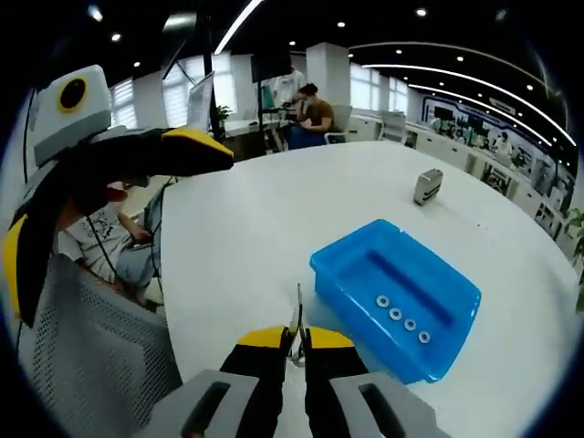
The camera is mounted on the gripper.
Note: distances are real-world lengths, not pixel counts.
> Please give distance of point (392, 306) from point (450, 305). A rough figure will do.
0.08 metres
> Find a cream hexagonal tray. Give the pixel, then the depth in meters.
I can't answer that: there isn't a cream hexagonal tray in the photo.
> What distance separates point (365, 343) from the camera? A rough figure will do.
0.16 metres
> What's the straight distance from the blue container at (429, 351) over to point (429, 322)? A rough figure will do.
0.04 metres
